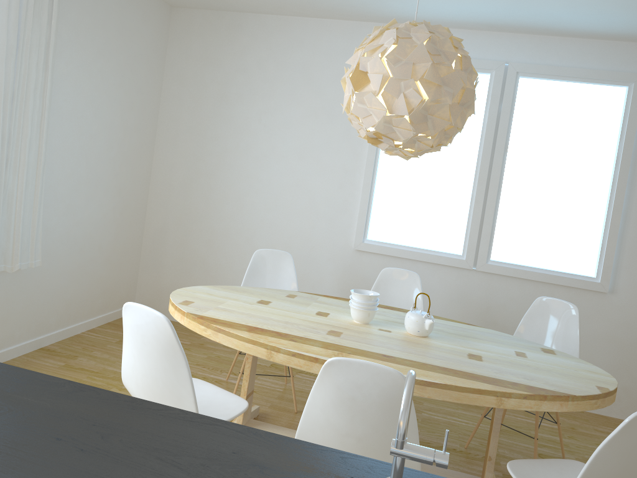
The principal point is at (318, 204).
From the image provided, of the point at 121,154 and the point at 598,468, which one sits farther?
the point at 121,154

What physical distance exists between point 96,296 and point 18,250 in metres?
1.14

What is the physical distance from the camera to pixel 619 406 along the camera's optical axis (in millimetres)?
4010

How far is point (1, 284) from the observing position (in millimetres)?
3366

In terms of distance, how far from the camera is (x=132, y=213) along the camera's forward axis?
4.65m

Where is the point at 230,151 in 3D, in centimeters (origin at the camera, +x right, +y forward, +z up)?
(-75, 467, 45)

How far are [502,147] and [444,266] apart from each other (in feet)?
3.29

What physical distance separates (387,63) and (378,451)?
1.52 meters

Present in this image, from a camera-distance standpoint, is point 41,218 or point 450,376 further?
point 41,218

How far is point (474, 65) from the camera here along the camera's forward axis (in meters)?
4.15

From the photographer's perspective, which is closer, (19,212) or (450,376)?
(450,376)

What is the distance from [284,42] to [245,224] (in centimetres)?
154

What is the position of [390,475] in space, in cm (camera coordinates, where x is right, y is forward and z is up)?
(12, 95, -47)

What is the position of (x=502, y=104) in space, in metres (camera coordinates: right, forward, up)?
(1.38, 4.11, 0.74)

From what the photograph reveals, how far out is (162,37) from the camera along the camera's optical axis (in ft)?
15.4

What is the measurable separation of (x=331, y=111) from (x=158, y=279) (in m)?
2.11

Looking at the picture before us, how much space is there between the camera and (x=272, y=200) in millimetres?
4593

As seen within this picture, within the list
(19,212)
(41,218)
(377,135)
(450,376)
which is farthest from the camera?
(41,218)

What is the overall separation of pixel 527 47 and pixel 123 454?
4.04m

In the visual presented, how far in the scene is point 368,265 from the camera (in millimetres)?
4416

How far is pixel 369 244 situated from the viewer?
4.37 metres

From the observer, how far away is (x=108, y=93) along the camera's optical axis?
410cm

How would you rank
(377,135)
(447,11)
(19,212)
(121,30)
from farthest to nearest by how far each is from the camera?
(121,30), (447,11), (19,212), (377,135)
